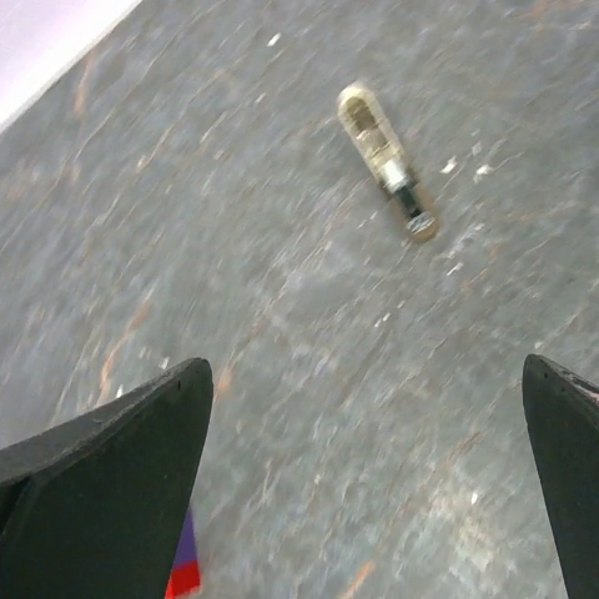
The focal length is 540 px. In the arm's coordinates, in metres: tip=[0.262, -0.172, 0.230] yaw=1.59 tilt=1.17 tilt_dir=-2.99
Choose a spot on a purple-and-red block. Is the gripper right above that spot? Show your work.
Purple-and-red block: pixel (189, 573)
Going straight down, the gripper lands at: (472, 412)
Gap right in the picture ≈ -0.200 m
Gap up in the picture ≈ -0.105 m
Picture right, in the arm's axes = (cos(yaw), sin(yaw)) = (cos(1.59), sin(1.59)) = (-0.019, 1.000)
Picture up, in the arm's axes = (-sin(yaw), cos(yaw)) = (-1.000, -0.019)
Move = gap right × picture right + gap up × picture up = -0.200 × (-0.019, 1.000) + (-0.105) × (-1.000, -0.019) = (0.109, -0.198) m
Goal = tip + move = (0.262, -0.172) + (0.109, -0.198) = (0.371, -0.370) m
Distance to move = √(0.109² + (-0.198)²) = 0.226 m
Lined up (within 0.02 m)? 0.226 ≥ 0.02, so no
